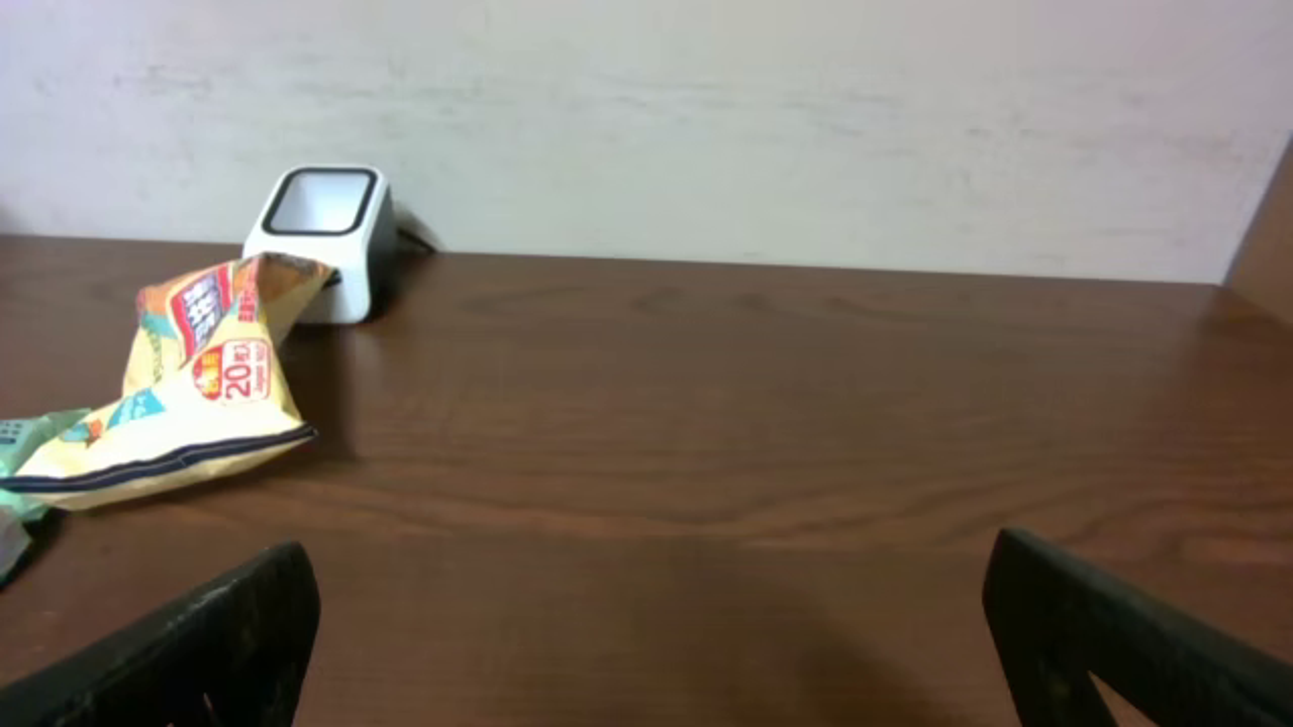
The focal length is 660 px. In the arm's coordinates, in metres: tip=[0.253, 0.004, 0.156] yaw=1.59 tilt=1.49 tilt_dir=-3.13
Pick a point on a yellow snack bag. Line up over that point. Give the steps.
Yellow snack bag: pixel (205, 417)
Where the gripper would land: below the image
Error right in the image ≈ -0.201 m
Error up in the image ≈ 0.186 m
Image right, in the arm's axes = (cos(yaw), sin(yaw)) = (cos(1.59), sin(1.59)) = (-0.019, 1.000)
Image up, in the arm's axes = (-sin(yaw), cos(yaw)) = (-1.000, -0.019)
Move = error right * image right + error up * image up = -0.201 * (-0.019, 1.000) + 0.186 * (-1.000, -0.019) = (-0.182, -0.205) m
Target = tip + move = (0.253, 0.004) + (-0.182, -0.205) = (0.071, -0.201) m
Distance to move = sqrt((-0.182)^2 + (-0.205)^2) = 0.274 m
Lined up to begin with (within 0.02 m)? 0.274 >= 0.02, so no
